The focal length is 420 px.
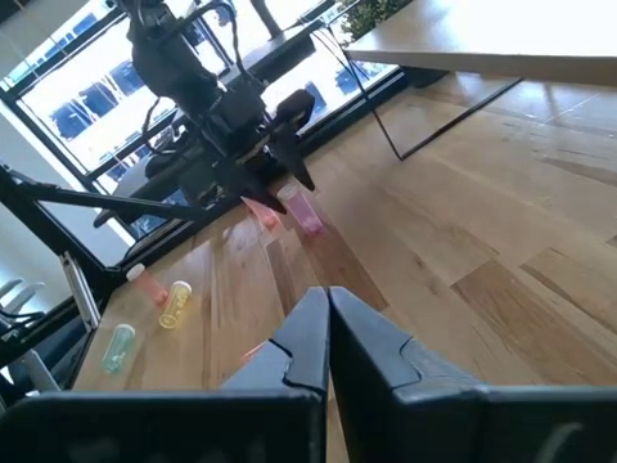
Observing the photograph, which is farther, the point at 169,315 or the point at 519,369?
the point at 169,315

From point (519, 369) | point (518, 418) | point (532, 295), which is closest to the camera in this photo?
point (518, 418)

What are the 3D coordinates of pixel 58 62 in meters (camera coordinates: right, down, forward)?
(-1.929, -1.303, 3.115)

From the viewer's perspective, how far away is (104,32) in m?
3.145

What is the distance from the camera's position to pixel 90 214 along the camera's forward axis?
804mm

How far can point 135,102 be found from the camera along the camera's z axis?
336.0 centimetres

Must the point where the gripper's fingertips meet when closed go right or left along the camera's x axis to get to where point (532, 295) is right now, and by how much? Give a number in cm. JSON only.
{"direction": "right", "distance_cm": 13.7}

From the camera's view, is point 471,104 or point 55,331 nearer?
point 471,104

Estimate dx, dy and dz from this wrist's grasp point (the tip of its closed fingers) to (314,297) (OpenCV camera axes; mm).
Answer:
(-5, -3, -12)

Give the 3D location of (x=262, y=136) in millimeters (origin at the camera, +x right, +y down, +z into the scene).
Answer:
(-53, -109, 480)

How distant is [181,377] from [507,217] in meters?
0.336

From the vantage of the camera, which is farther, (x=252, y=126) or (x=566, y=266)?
(x=252, y=126)

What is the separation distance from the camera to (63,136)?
129.11 inches

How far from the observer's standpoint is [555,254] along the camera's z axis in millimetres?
286

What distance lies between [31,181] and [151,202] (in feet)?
0.627

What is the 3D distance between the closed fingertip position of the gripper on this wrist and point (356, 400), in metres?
0.034

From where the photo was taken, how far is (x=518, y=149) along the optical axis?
1.316 ft

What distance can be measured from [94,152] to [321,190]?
3380 mm

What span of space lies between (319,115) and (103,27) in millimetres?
3132

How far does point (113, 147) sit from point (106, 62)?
661mm

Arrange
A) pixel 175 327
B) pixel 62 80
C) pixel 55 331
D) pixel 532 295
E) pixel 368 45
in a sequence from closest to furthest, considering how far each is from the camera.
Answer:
pixel 532 295 < pixel 368 45 < pixel 175 327 < pixel 55 331 < pixel 62 80

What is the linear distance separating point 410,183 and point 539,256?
192 millimetres

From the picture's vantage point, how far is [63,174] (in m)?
3.331

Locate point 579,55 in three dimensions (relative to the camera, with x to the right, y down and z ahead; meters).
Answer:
(0.102, -0.067, 0.161)

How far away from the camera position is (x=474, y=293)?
29.6 centimetres

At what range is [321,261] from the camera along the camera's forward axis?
43.9cm

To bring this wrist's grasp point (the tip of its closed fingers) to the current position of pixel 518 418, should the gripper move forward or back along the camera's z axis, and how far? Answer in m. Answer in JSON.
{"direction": "back", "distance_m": 0.074}
